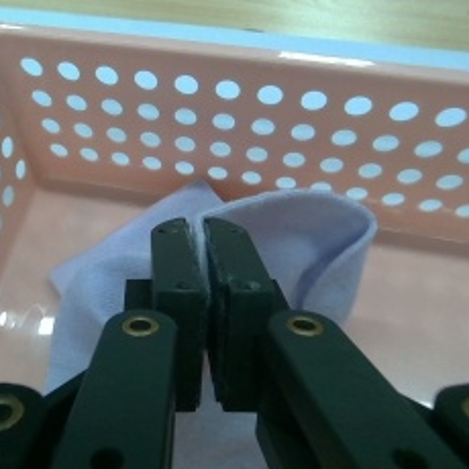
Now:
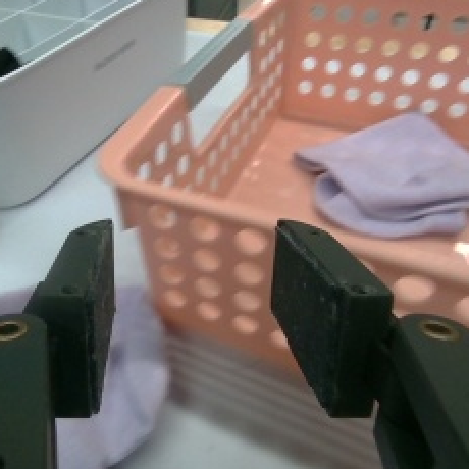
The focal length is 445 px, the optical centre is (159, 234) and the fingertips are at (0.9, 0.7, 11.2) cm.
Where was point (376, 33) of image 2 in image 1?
[122, 95]
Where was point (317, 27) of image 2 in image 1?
[39, 85]
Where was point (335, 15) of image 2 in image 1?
[58, 72]
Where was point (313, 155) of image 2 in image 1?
[59, 278]
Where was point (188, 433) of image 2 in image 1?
out of view
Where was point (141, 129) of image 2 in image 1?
out of view
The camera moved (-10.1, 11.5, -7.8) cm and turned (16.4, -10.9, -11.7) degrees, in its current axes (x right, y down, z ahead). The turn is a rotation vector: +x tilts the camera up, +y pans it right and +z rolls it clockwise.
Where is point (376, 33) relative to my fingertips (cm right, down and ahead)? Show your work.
Match in image 1: (122, 95)
Lens distortion: small
Corrected for the turn = (122, 95) rotated by (-16.4, 10.9, 11.7) degrees = (222, 230)
Shift in y = 230 - 33 = 197 px
Pixels from centre = 230 - 234 = -4 px
Depth = (focal length * move down - pixels from centre * move ahead) / shift = (445 * 11.5 - (-4) * (-7.8)) / 197 = (5117.5 - 31.2) / 197 = 5086.3 / 197 = 25.8 cm
Right of the camera ≈ 12.7 cm
Down from the camera ≈ -11.8 cm
Offset = (right, down, depth) - fingertips = (12.7, -11.8, 25.8) - (0.9, 0.7, 11.2) = (11.8, -12.5, 14.6) cm
Is that point where the fingertips would close? no
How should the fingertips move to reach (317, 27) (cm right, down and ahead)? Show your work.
Match in image 1: (39, 85)
Lens distortion: small
Corrected for the turn = (39, 85) rotated by (-16.4, 10.9, 11.7) degrees = (148, 208)
Shift in y = 208 - 27 = 181 px
Pixels from centre = 208 - 234 = -26 px
Depth = (focal length * move down - pixels from centre * move ahead) / shift = (445 * 11.5 - (-26) * (-7.8)) / 181 = (5117.5 - 202.8) / 181 = 4914.7 / 181 = 27.2 cm
Right of the camera = (x - centre x) * depth / focal length = (317 - 159) * 27.2 / 445 = 9.7 cm
Down from the camera = (y - centre y) * depth / focal length = (27 - 234) * 27.2 / 445 = -12.7 cm
Offset = (right, down, depth) - fingertips = (9.7, -12.7, 27.2) - (0.9, 0.7, 11.2) = (8.8, -13.4, 16.0) cm
Is that point where the fingertips would close? no
